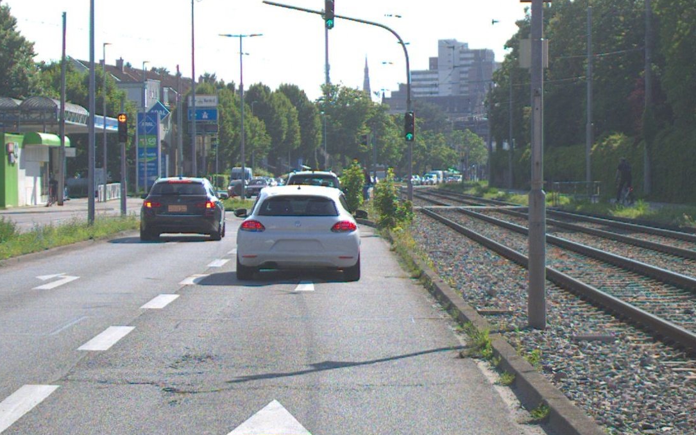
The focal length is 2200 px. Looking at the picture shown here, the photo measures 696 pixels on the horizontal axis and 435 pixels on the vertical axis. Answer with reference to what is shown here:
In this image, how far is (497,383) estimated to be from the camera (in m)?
15.9

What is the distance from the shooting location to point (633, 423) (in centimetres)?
1327

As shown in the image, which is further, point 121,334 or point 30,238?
point 30,238

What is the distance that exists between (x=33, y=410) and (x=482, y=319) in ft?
28.4

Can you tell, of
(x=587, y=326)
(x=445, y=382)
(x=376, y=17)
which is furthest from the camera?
(x=376, y=17)

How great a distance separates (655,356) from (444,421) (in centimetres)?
466

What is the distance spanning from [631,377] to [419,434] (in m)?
3.12

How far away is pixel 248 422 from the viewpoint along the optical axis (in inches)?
531

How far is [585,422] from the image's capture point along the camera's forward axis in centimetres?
1273

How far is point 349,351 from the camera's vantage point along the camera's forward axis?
18.6 metres

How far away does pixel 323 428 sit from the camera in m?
13.2

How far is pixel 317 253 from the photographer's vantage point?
3060 centimetres

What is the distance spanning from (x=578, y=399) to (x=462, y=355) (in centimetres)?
431

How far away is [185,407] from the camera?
47.3 ft

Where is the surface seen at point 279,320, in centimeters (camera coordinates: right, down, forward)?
(-69, 104, 2232)

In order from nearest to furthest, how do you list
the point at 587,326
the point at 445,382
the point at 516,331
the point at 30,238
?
the point at 445,382 → the point at 516,331 → the point at 587,326 → the point at 30,238

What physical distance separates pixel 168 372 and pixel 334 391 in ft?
6.31

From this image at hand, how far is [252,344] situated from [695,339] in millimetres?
3851

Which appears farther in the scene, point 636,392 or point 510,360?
point 510,360

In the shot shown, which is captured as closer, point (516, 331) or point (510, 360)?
point (510, 360)

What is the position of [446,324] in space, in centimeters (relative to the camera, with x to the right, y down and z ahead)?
(98, 105, 2182)

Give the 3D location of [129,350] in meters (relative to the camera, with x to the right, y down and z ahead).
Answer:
(-1.86, 1.13, 18.79)

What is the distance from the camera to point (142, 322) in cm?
2216
